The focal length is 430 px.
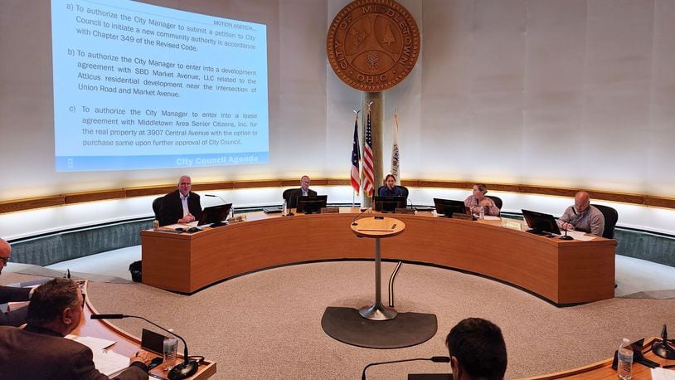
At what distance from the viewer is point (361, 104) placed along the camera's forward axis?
8609mm

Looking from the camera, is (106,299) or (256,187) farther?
(256,187)

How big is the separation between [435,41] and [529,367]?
21.5 ft

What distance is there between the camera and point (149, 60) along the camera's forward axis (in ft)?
22.2

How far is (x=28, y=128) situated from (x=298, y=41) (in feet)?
15.5

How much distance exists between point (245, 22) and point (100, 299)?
17.7 ft

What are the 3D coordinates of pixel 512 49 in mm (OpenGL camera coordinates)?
(3099, 2484, -7605)

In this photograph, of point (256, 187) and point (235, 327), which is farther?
point (256, 187)

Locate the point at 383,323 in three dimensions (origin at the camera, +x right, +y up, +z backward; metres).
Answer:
(0.43, -1.25, -4.05)

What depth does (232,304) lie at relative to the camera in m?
4.53

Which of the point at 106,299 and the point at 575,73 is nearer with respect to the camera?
the point at 106,299

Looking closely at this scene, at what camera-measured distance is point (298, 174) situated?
8.64 meters

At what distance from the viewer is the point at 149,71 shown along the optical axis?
6.79 meters

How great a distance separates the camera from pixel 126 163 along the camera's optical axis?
6695 millimetres

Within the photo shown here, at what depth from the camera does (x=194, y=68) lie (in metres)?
7.25

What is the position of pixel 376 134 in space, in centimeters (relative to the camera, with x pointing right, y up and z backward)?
(72, 103, -802)

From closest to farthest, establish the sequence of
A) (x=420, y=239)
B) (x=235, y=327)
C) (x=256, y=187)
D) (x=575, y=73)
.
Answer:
(x=235, y=327), (x=420, y=239), (x=575, y=73), (x=256, y=187)

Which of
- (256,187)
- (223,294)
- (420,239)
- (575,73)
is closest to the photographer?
(223,294)

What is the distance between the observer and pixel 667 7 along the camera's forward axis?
19.5ft

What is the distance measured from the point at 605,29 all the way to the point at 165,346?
744cm

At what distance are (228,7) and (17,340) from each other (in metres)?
7.22

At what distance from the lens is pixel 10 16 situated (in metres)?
5.57

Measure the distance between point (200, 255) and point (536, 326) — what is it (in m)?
3.52
